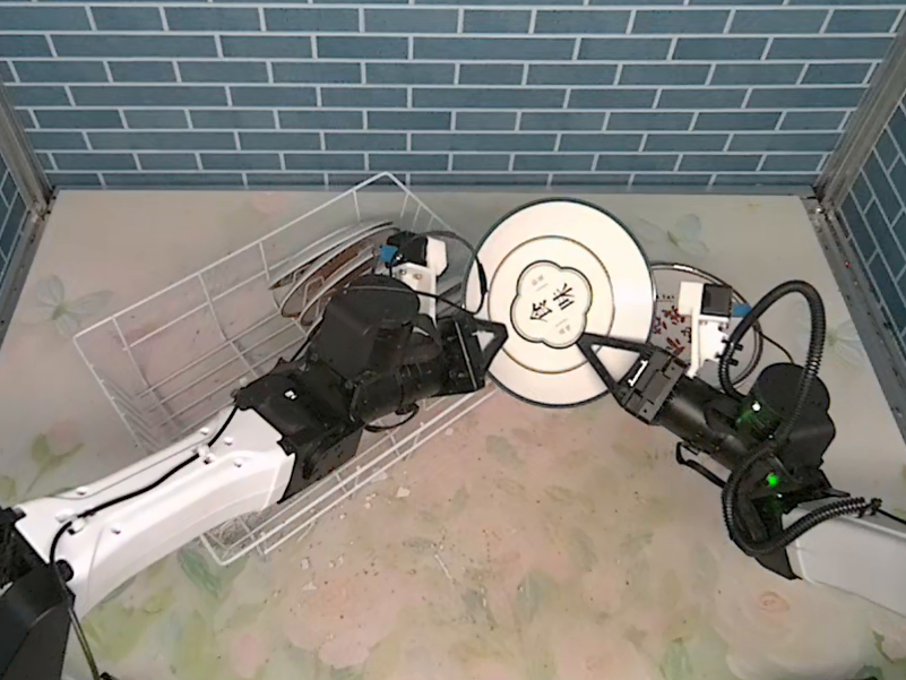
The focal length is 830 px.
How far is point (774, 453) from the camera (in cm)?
67.4
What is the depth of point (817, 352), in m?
0.617
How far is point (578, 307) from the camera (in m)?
0.811
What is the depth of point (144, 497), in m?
0.497
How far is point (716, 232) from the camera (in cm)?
118.6
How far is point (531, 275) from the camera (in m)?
0.800
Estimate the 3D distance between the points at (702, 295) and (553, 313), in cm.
13.8
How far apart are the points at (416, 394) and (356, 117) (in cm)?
58.2
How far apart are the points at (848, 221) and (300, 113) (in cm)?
83.7
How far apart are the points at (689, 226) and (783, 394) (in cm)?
56.5
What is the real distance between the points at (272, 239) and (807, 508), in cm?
64.5
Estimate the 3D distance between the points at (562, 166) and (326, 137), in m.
0.355
